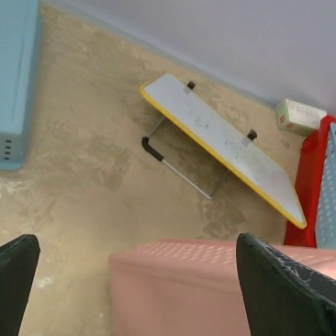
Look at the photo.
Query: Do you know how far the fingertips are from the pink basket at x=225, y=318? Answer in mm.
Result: Estimated at 166 mm.
